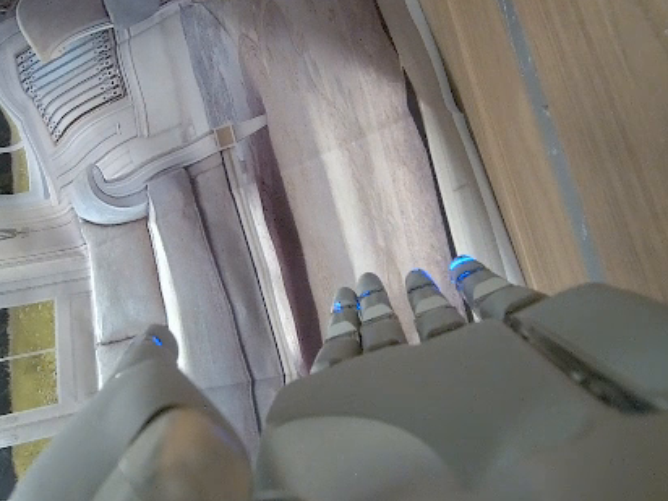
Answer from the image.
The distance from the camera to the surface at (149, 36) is 46.8 centimetres.
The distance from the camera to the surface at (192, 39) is 45.4 centimetres.
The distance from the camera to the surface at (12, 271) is 53.6 centimetres.
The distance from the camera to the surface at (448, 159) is 38.9 centimetres.
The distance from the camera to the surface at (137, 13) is 47.7 centimetres.
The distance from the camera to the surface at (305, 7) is 45.2 centimetres.
